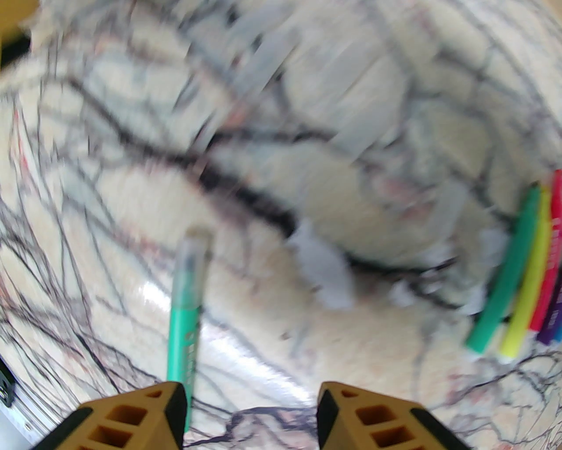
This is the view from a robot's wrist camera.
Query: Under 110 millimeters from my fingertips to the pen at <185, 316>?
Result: yep
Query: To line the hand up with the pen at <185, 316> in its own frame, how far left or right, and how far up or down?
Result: 37 millimeters to the left / 22 millimeters down
